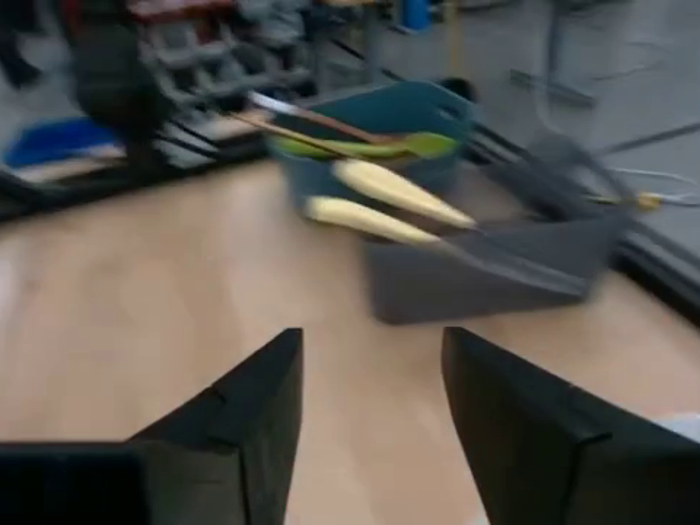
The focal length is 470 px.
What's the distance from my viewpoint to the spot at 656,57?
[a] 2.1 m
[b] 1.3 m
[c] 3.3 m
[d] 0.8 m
[c] 3.3 m
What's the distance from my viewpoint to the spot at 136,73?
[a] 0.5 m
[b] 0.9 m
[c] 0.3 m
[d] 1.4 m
[a] 0.5 m
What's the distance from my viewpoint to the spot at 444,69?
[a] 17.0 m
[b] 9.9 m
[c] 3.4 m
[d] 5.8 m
[c] 3.4 m
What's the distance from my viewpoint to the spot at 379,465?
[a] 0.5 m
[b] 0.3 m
[b] 0.3 m
